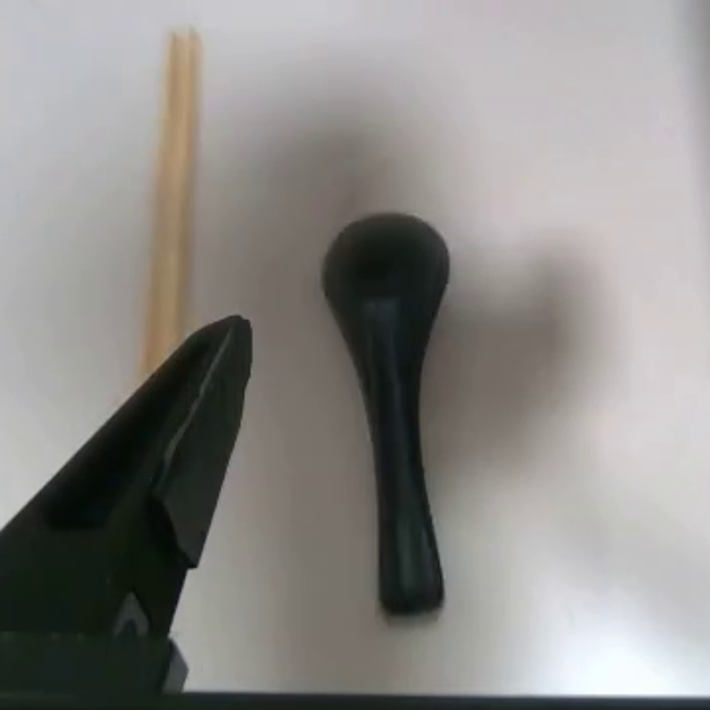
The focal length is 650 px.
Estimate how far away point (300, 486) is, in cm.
24.2
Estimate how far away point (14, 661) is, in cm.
6.2
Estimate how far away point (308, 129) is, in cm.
27.2
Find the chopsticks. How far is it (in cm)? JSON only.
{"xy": [182, 198], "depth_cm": 26.4}
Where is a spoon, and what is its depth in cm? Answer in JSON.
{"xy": [389, 426], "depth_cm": 23.7}
